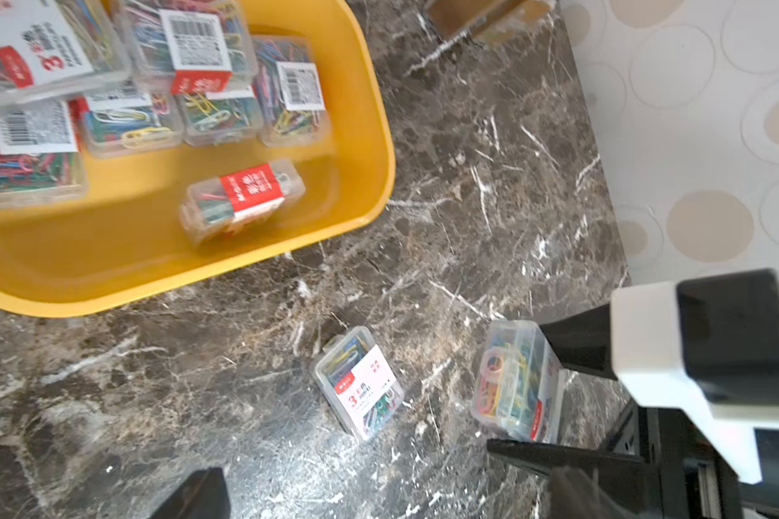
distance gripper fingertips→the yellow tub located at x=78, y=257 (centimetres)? 22.7 centimetres, roughly.
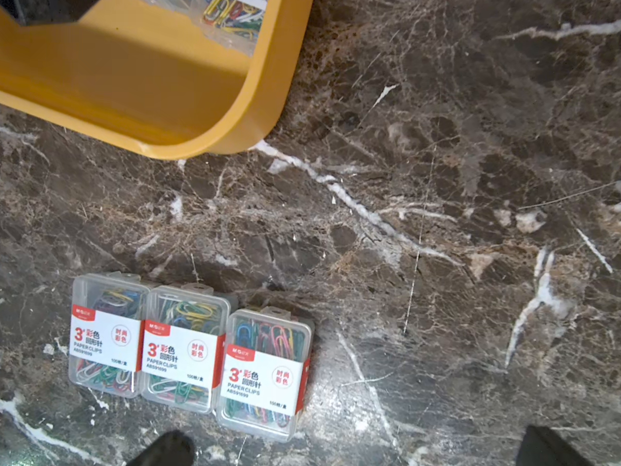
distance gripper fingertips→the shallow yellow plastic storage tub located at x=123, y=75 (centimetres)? 25.1 centimetres, roughly.
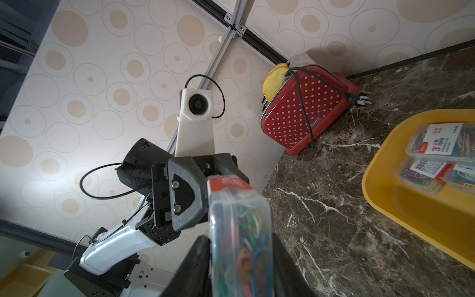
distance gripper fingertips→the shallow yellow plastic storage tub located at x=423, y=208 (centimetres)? 33.0 centimetres, roughly.
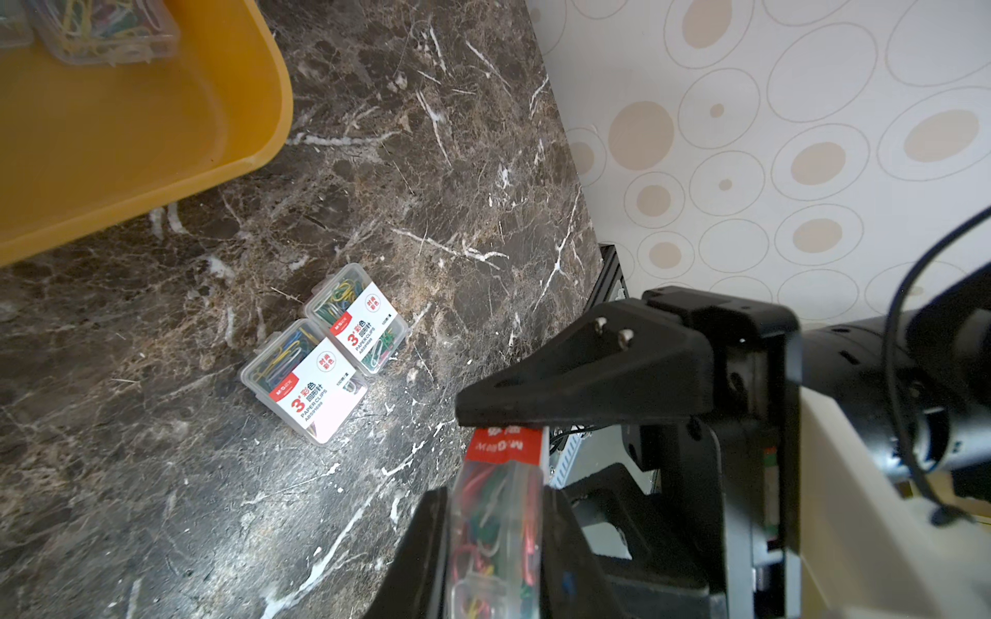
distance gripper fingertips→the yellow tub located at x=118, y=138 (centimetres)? 24.6 centimetres, roughly.
